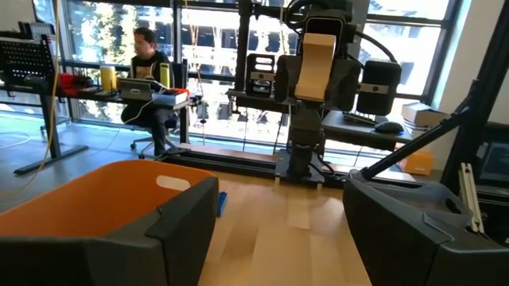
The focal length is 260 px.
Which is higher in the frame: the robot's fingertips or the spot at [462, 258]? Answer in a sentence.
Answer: In the frame, the robot's fingertips appear higher than the spot at [462, 258].
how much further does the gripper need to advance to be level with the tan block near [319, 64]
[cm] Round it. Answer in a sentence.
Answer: Along where the gripper points, the separation between its tips and the tan block near [319, 64] is 20 cm.
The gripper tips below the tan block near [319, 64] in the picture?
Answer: Yes.
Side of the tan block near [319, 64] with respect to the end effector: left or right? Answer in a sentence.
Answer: The tan block near [319, 64] lies to the gripper's right.
